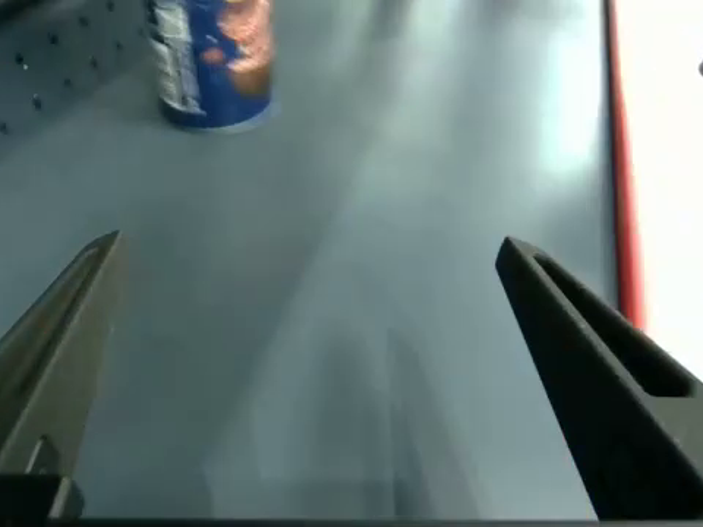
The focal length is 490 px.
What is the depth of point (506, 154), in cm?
24.9
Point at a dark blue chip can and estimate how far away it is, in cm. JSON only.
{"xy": [211, 34], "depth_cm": 21.9}
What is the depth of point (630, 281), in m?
0.19
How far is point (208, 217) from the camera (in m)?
0.22
